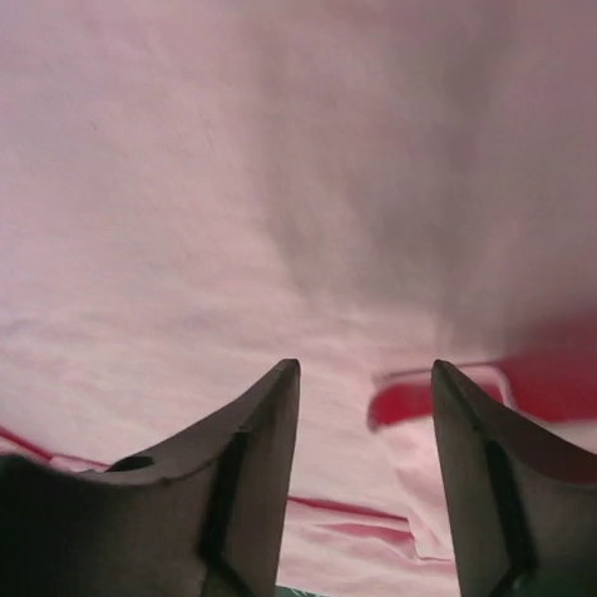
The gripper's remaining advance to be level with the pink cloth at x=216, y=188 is 4.0 centimeters.
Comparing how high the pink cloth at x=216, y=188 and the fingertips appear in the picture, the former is higher.
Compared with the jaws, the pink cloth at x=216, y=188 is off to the left.
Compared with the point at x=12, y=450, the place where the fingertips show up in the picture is higher.
